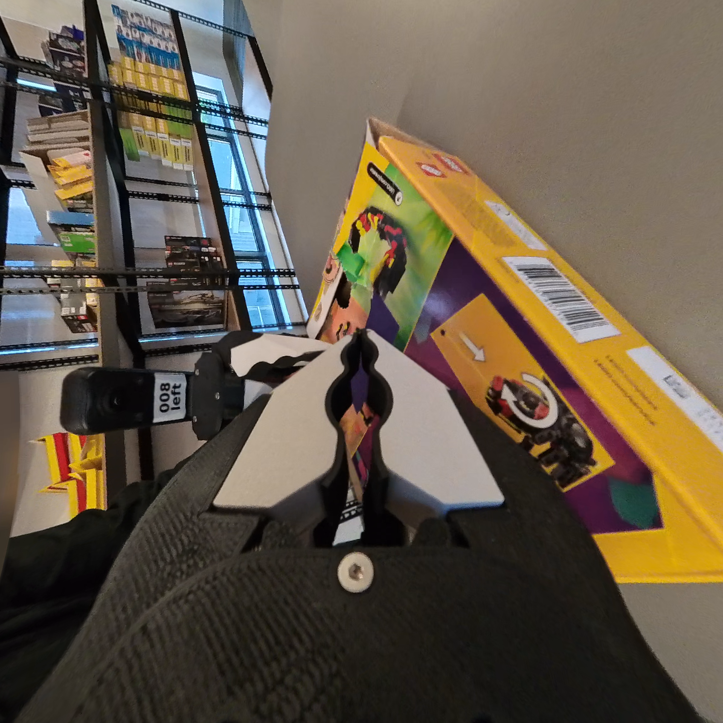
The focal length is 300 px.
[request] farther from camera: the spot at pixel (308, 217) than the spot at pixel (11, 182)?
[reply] no
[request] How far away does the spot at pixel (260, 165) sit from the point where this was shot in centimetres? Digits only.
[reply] 284
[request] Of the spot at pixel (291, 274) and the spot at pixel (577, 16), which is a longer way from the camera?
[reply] spot at pixel (291, 274)
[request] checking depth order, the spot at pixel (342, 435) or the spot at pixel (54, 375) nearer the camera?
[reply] spot at pixel (342, 435)
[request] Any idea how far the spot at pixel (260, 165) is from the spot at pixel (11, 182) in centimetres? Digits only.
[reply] 172
